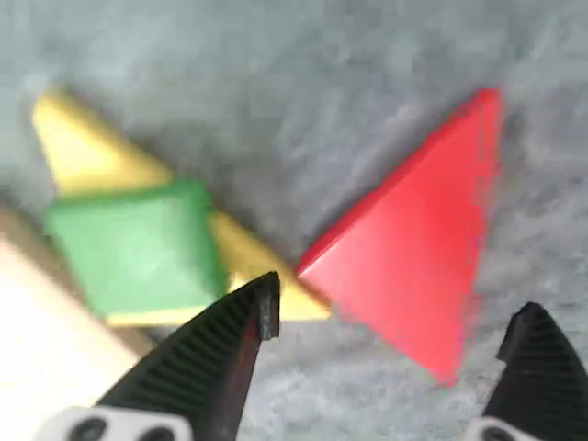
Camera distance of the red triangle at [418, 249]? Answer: 11.7 centimeters
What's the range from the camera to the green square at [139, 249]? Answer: 10.3 centimeters
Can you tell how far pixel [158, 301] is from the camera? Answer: 11.2 centimeters
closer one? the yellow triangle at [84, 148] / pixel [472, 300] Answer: the yellow triangle at [84, 148]
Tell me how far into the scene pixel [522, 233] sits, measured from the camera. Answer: 12.0 centimeters
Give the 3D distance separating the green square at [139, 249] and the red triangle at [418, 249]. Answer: 7.4 centimeters
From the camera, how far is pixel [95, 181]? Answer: 10.1 centimeters
